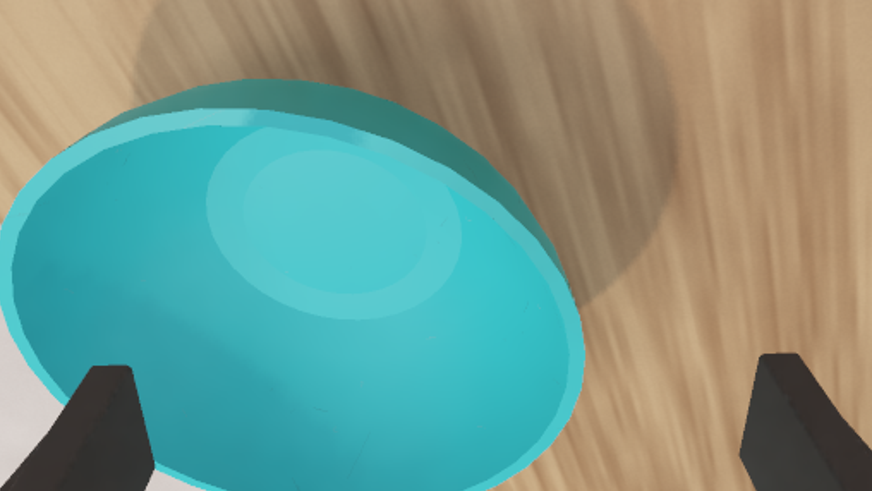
Q: in the gripper's own frame, how should the end effector translate to align with pixel [515, 217]? -> 0.5 in right and 0.7 in up.
how far forward along the tool axis is the bowl seen at [299, 297] relative to the finger tips -> Something like 3.3 in.
am I lined up on the bowl seen at [299, 297] to within 1 in
Answer yes or no. -> No.
